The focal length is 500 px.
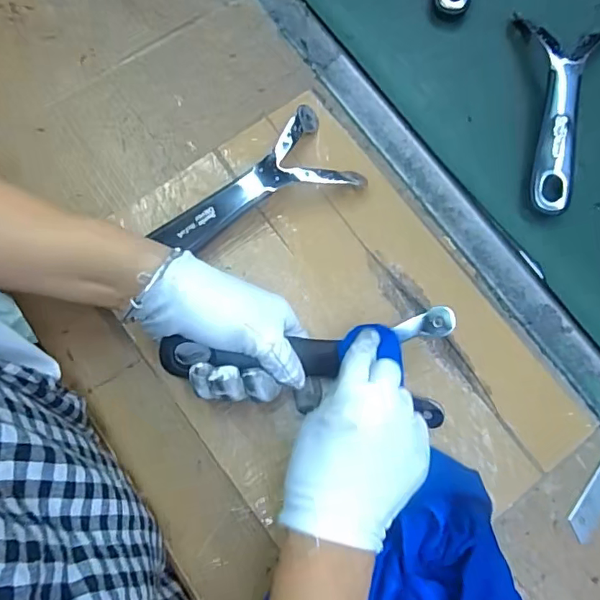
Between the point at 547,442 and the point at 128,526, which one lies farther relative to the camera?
the point at 547,442

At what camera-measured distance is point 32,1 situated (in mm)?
484

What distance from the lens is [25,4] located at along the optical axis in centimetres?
48.4

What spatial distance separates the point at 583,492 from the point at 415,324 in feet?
0.580

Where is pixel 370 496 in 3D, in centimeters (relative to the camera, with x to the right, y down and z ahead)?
(4.3, 11.7, 29.4)

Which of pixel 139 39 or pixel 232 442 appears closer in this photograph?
pixel 232 442

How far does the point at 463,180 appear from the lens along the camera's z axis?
429 mm

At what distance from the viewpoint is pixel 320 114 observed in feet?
1.459

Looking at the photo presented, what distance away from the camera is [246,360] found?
0.344 m

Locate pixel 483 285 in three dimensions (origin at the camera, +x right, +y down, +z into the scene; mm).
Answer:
(150, -11, 402)

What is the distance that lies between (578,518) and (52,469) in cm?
34.9

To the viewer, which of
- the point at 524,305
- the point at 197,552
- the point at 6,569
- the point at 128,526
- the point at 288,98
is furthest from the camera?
the point at 288,98

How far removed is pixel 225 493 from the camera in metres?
0.367

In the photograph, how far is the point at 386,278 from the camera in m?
0.404

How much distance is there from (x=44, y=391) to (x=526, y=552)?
0.342 metres

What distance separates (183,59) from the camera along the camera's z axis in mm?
467

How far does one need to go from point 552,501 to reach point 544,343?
0.386ft

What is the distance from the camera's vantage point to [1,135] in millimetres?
452

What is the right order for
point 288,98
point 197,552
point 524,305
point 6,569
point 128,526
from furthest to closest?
point 288,98, point 524,305, point 197,552, point 128,526, point 6,569

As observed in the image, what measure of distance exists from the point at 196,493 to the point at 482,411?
0.730 feet

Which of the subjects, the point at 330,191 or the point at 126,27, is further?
the point at 126,27

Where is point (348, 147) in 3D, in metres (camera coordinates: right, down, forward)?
(0.043, -0.131, 0.439)

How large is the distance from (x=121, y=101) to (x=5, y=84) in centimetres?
10.9
